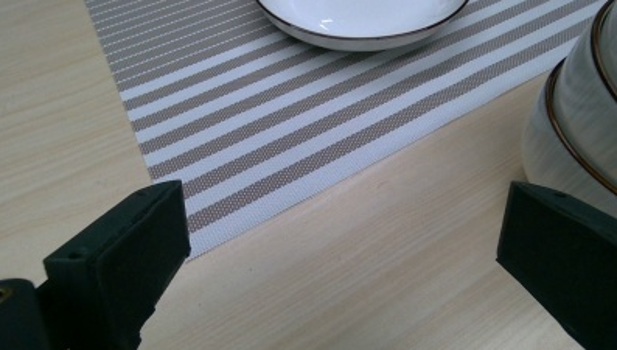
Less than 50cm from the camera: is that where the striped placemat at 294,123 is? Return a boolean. true
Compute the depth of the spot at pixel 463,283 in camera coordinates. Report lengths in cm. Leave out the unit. 17.3
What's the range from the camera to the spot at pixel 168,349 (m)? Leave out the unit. 0.163
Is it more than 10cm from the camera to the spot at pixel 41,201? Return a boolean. true
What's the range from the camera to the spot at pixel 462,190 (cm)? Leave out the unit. 20.2
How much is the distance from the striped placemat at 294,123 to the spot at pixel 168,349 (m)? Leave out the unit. 0.151
